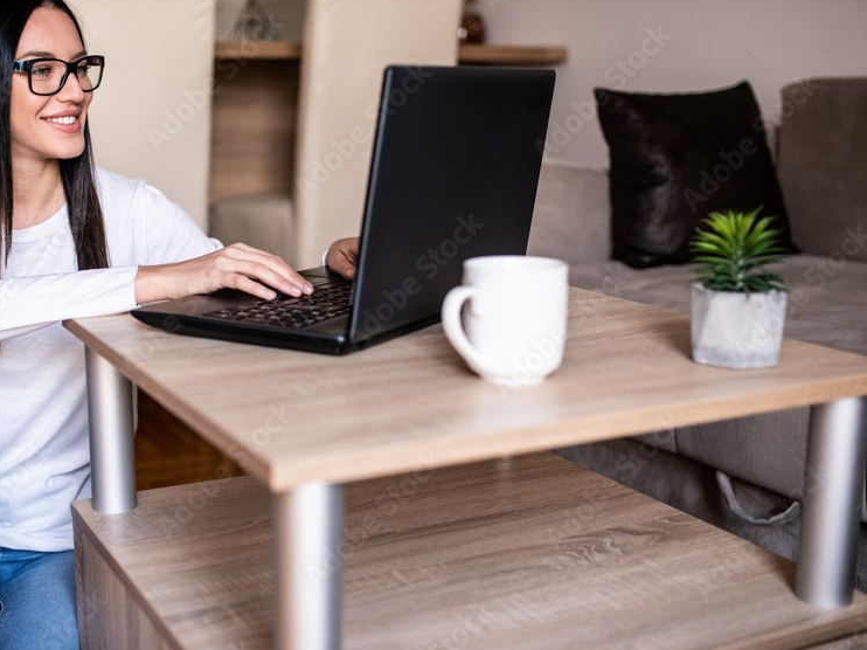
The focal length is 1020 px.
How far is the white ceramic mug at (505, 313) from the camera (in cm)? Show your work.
Edges: (505, 255), (505, 385)
Real size ≈ 8.6 cm
Apparent size = 385 − 255 = 130 px
Distance = focal length × real size ÷ apparent size = 1020 × 8.6 ÷ 130 = 67.5 cm
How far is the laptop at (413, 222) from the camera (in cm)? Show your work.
Edges: (135, 314), (553, 71)
Real size ≈ 38.1 cm
Apparent size = √((553 − 135)² + (314 − 71)²) = 484 px
Distance = focal length × real size ÷ apparent size = 1020 × 38.1 ÷ 484 = 80.3 cm
